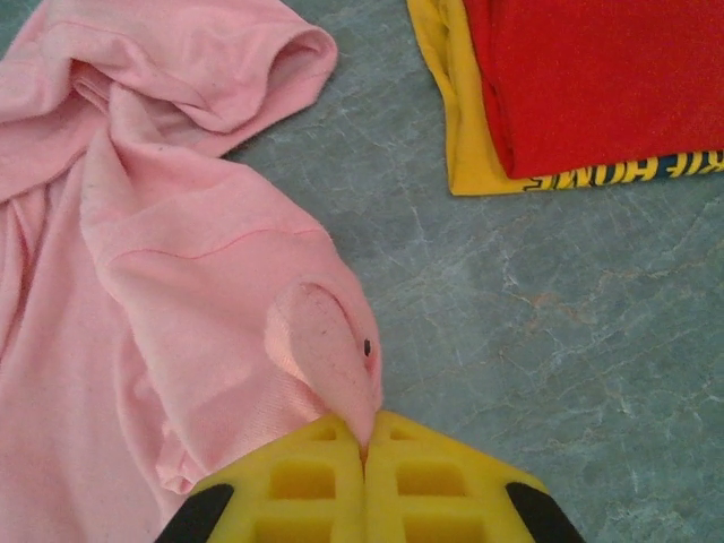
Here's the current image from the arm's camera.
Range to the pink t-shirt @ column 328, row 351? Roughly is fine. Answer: 9 centimetres.
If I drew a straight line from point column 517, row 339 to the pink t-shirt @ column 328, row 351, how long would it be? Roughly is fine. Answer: 21 centimetres.
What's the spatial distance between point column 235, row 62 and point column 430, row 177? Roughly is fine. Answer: 13 centimetres.
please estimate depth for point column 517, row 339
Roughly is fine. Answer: 27 centimetres.
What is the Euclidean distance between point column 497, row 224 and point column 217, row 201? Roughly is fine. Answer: 17 centimetres.
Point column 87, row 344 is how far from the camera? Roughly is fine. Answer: 24 centimetres.
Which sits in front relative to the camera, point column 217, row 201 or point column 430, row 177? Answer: Point column 217, row 201.
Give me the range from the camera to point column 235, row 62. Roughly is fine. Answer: 26 centimetres.
